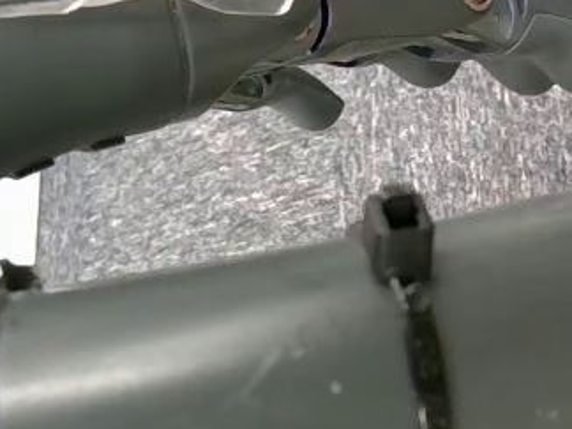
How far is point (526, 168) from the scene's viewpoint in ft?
2.13

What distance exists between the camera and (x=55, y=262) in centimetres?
112.7

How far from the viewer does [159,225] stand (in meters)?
0.99

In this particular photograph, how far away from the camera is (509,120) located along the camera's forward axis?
0.67 m

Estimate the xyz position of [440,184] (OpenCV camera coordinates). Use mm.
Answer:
(147, -28, 710)

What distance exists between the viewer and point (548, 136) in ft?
2.10

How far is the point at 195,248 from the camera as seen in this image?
0.94 meters

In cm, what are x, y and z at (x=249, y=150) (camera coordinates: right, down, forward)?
(-3.7, -7.2, 90.3)

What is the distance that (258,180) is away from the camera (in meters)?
0.88

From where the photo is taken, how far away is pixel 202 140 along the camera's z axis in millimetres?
965

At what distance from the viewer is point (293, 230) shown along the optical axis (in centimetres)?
83.1
